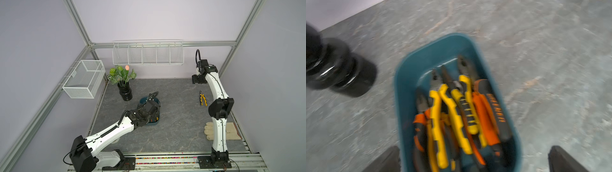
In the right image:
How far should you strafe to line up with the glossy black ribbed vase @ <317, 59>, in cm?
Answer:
27.2 centimetres to the left
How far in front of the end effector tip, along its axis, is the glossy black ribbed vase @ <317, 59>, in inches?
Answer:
7.6 inches
